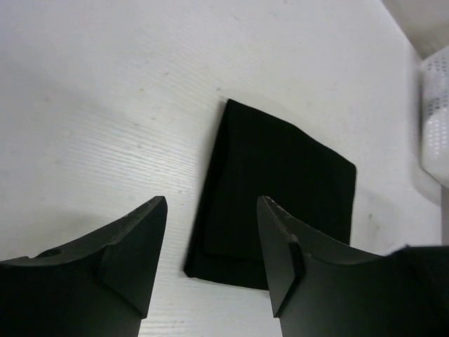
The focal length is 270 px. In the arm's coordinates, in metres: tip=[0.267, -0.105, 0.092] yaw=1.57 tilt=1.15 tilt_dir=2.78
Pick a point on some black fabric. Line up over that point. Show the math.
Black fabric: at (262, 156)
Spot straight below the gripper: (147, 205)
Gap right in the image: about 0.118 m
Gap up in the image: about 0.052 m
Image right, in the arm's axes = (cos(yaw), sin(yaw)) = (cos(1.57), sin(1.57)) = (0.001, 1.000)
Image up, in the arm's axes = (-sin(yaw), cos(yaw)) = (-1.000, 0.001)
Move = gap right * image right + gap up * image up = 0.118 * (0.001, 1.000) + 0.052 * (-1.000, 0.001) = (-0.052, 0.118) m
Goal = tip + move = (0.267, -0.105) + (-0.052, 0.118) = (0.215, 0.013) m
Length of the move = sqrt((-0.052)^2 + 0.118^2) = 0.129 m
Lined up before moving (within 0.02 m)? 0.129 >= 0.02, so no
